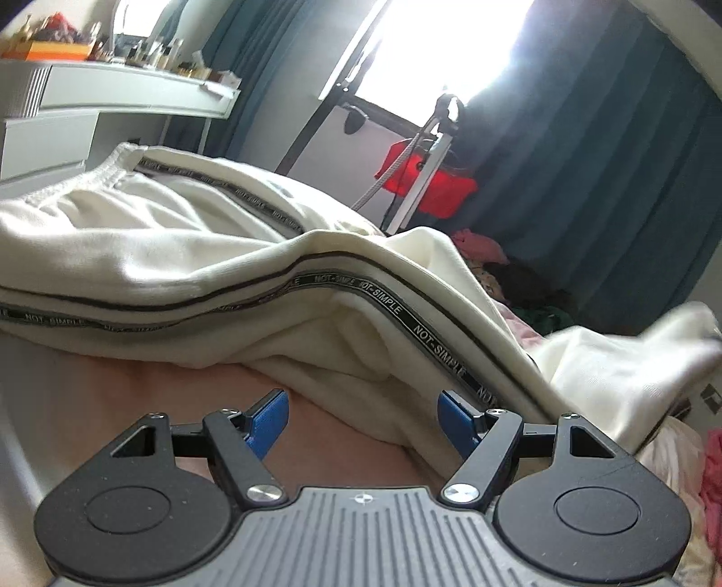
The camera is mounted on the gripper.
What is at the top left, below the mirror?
It is a white desk with small items on top.

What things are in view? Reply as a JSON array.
["garment", "bed sheet", "curtains", "window", "desk", "mirror", "red bag", "pile of clothes", "gripper"]

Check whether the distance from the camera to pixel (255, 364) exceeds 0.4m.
No.

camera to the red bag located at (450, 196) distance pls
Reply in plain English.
Depth: 1.26m.

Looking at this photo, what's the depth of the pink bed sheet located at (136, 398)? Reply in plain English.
0.15m or so.

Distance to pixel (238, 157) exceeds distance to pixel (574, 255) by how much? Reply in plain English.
It's 0.30m farther away.

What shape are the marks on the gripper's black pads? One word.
Round

